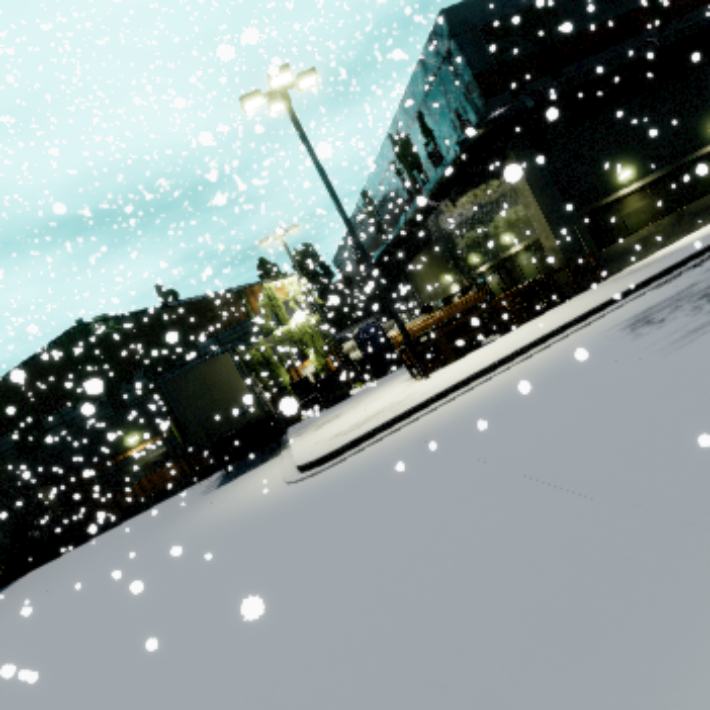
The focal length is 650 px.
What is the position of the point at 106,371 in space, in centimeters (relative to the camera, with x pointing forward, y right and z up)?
(3735, -1335, -91)

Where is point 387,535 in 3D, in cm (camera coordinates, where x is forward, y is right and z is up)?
(746, 41, -208)

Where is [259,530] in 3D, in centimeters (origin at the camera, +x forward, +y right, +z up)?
(1169, -160, -311)

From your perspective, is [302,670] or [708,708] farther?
[302,670]

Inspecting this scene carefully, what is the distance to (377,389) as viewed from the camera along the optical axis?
25949mm

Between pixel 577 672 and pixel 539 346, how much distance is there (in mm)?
12766

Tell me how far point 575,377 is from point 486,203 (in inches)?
697

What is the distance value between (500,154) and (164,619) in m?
19.4

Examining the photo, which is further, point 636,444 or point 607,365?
point 607,365

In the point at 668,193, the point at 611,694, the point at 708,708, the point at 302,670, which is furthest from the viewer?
the point at 668,193

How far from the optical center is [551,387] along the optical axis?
418 inches

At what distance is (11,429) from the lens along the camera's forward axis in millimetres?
36790

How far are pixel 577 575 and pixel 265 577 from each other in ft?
16.8

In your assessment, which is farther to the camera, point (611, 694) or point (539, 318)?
point (539, 318)

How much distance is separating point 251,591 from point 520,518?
3927mm

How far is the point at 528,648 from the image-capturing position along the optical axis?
3765 millimetres

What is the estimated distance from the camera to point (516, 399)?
11.1 m

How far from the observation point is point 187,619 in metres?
8.49

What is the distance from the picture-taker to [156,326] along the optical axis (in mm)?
37904

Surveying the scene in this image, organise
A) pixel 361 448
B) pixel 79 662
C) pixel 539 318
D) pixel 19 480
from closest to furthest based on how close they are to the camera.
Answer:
1. pixel 79 662
2. pixel 361 448
3. pixel 539 318
4. pixel 19 480

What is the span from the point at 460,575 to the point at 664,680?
8.13ft

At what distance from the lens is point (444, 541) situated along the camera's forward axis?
627 cm

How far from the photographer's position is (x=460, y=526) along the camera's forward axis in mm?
6409
